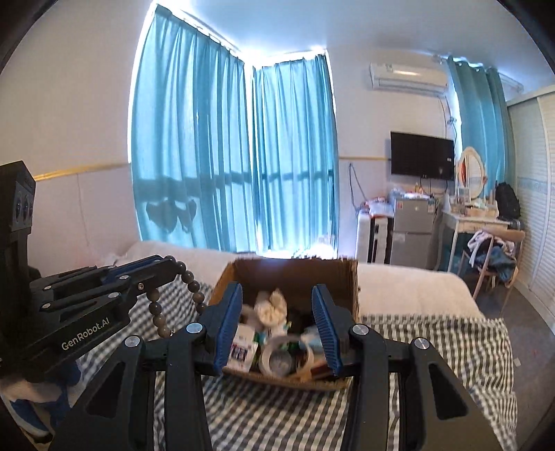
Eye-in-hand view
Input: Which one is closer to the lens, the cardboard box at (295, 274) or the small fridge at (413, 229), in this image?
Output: The cardboard box.
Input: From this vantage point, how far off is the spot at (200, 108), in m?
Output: 1.39m.
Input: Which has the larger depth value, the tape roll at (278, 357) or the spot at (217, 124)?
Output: The spot at (217, 124).
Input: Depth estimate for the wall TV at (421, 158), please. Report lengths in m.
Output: 1.67m.
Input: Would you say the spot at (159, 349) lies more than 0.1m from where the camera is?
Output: No.
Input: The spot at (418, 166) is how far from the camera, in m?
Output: 1.71m.
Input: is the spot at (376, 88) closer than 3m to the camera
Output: Yes.
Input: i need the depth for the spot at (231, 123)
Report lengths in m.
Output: 1.87m.
